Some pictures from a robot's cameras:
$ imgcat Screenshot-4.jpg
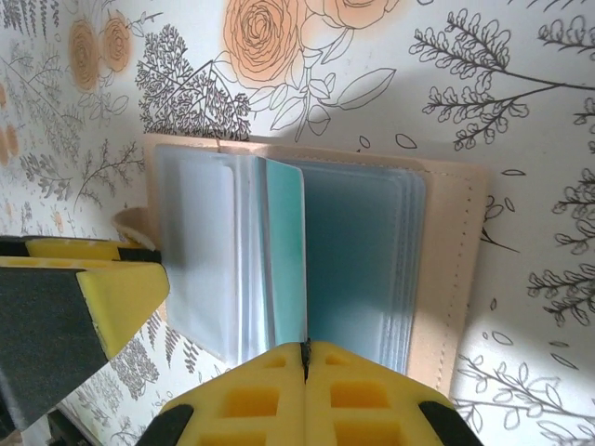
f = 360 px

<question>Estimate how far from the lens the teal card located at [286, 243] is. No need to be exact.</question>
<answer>approx. 13 cm</answer>
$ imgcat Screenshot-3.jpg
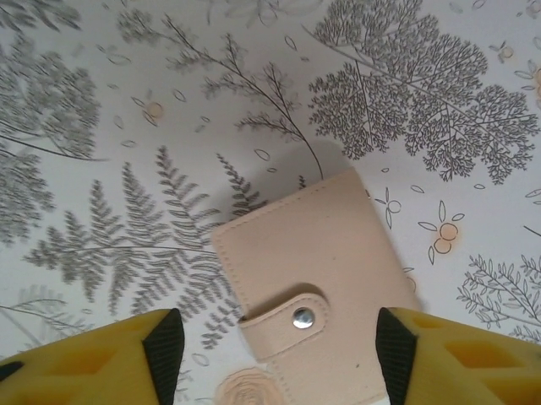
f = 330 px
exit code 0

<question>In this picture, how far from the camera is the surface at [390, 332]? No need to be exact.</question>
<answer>approx. 8 cm</answer>
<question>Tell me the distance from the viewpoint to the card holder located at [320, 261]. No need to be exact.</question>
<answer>approx. 15 cm</answer>
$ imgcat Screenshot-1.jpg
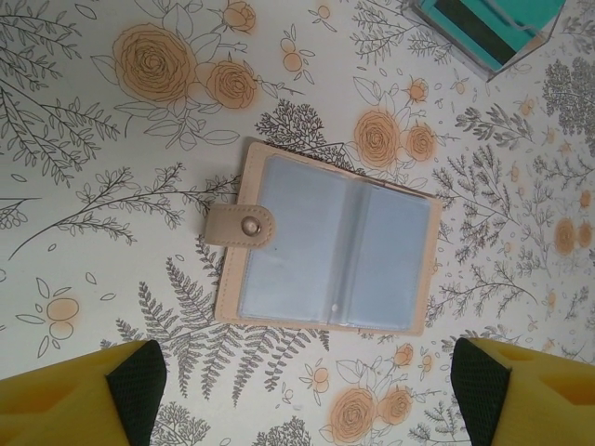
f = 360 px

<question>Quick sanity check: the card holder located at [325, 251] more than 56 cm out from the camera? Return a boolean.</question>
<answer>false</answer>
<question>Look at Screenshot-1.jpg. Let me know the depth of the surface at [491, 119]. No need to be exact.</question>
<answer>approx. 31 cm</answer>
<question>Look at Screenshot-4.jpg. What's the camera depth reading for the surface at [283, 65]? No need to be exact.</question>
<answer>approx. 13 cm</answer>
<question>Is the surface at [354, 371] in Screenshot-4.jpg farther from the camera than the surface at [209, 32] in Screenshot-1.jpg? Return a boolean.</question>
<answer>false</answer>
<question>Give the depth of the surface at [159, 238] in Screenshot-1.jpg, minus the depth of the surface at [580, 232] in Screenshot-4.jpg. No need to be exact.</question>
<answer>11 cm</answer>
